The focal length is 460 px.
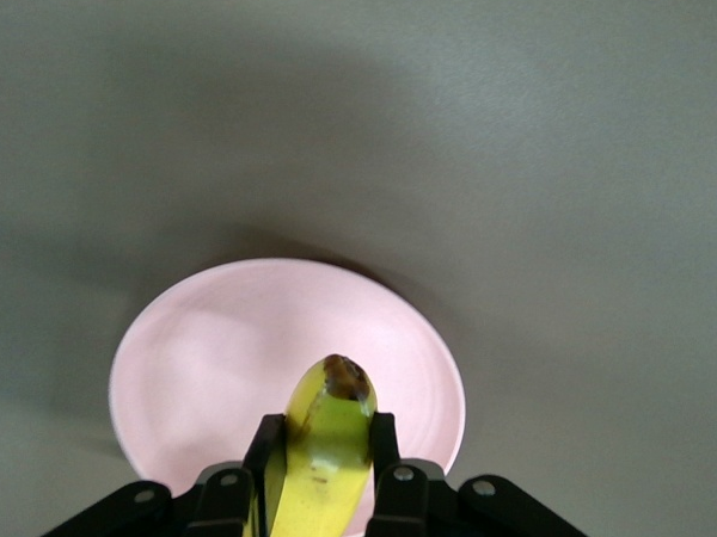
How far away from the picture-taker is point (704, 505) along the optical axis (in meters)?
0.309

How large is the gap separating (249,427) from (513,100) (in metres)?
0.234

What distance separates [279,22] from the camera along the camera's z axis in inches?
8.10

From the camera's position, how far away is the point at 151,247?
247 millimetres

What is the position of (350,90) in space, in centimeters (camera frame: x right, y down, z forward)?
(-0.4, -8.3, 21.6)

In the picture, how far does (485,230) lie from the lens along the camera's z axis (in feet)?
0.788

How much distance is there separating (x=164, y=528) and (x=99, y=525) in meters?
0.014

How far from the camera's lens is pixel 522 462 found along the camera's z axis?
0.298 meters

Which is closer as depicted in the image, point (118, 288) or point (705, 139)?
point (705, 139)

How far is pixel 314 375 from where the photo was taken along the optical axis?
0.150 m

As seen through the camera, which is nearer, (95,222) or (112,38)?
(112,38)

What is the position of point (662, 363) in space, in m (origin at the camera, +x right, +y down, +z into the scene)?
(0.178, 0.056, 0.269)

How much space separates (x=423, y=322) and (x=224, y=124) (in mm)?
139

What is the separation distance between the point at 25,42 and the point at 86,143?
1.92 inches

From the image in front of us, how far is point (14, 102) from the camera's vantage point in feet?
0.724

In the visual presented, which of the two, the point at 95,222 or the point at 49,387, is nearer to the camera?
the point at 95,222

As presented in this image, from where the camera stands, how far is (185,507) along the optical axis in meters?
0.111

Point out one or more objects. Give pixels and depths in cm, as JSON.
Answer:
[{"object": "banana", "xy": [326, 461], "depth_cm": 14.5}, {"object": "pink plate", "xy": [212, 353], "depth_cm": 26.2}]
